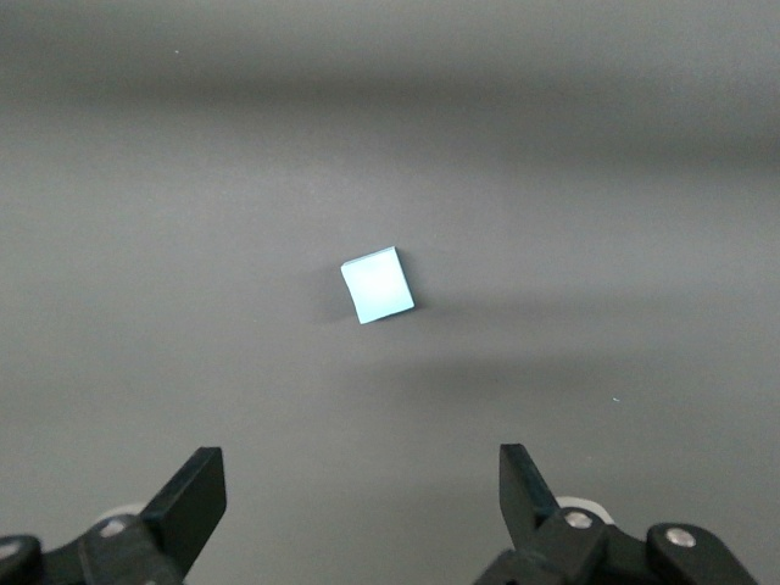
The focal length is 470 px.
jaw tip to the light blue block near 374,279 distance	0.322 m
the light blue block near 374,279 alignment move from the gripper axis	left by 0.009 m / up by 0.053 m
